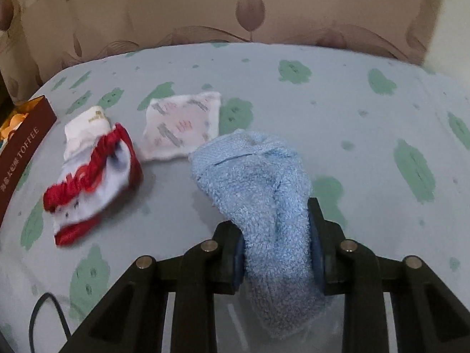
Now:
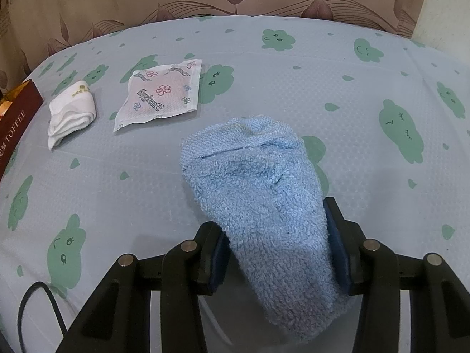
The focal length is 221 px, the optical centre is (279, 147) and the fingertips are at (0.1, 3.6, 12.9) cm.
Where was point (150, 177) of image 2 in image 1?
[176, 216]
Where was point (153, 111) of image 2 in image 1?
[174, 147]
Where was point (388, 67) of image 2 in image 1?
[401, 99]
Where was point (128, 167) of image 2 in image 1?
[151, 203]
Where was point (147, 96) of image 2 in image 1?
[168, 131]
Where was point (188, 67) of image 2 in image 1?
[207, 100]
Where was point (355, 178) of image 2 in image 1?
[370, 217]
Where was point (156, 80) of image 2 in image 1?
[176, 113]
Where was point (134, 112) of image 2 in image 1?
[154, 147]
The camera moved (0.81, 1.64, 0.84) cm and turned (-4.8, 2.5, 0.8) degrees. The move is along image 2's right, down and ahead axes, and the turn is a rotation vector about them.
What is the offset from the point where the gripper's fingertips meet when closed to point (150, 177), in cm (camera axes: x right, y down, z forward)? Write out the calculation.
Same point in image 1: (176, 216)
Lens distortion: too large to triangulate
Depth by eye ≈ 13.4 cm
Right of the camera ≈ -8.9 cm
Down from the camera ≈ 2.1 cm
From the fingertips = (right, down, depth) − fingertips = (-8.9, 2.1, 13.4) − (0.1, 3.6, 12.9) = (-9.0, -1.5, 0.5) cm
Is that point where the fingertips would close? no
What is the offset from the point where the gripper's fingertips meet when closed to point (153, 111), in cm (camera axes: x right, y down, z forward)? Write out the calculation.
Same point in image 1: (174, 147)
Lens distortion: too large to triangulate
Depth by eye ≈ 16.6 cm
Right of the camera ≈ -10.8 cm
Down from the camera ≈ -3.1 cm
From the fingertips = (right, down, depth) − fingertips = (-10.8, -3.1, 16.6) − (0.1, 3.6, 12.9) = (-10.9, -6.7, 3.7) cm
Is that point where the fingertips would close? no
